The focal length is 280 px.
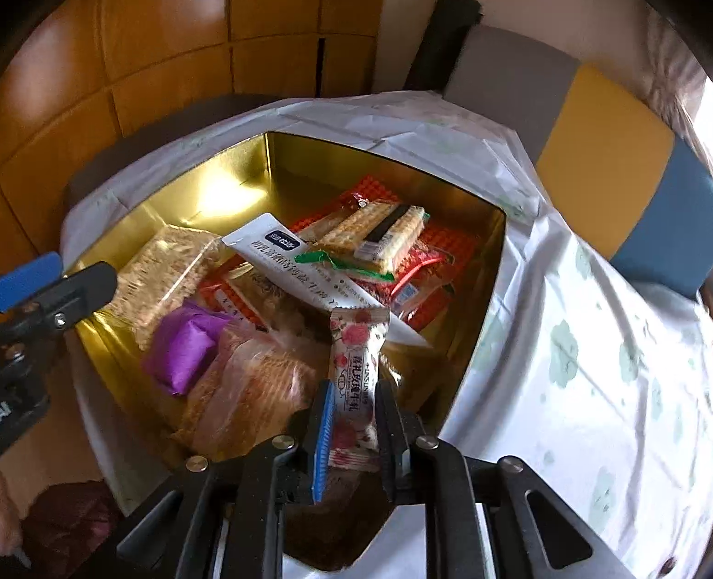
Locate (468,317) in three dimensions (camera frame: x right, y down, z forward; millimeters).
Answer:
(75, 18, 178)

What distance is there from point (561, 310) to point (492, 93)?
806mm

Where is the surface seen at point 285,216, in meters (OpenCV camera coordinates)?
(-0.066, -0.070, 0.257)

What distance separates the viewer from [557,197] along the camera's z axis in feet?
2.212

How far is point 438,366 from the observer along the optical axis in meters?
0.164

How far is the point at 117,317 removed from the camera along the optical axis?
5.82 inches

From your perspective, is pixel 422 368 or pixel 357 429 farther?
pixel 422 368

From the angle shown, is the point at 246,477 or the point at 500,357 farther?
the point at 500,357

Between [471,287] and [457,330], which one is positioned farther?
[471,287]

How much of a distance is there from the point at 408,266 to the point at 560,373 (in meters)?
0.156

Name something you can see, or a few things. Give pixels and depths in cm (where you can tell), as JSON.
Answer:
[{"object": "rose-print snack bar", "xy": [358, 359], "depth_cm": 13.2}, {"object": "clear-wrapped cracker pack", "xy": [378, 232]}, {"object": "gold tin", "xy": [474, 285]}, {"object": "white sachet", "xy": [286, 258], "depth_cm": 17.8}]

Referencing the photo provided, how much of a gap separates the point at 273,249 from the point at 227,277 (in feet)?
0.144

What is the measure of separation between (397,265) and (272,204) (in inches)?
6.58

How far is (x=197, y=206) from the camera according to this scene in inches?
9.90

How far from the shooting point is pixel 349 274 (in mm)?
162

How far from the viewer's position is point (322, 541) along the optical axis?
0.325ft

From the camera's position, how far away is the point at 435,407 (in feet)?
0.426

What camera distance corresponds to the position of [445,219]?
24.8cm
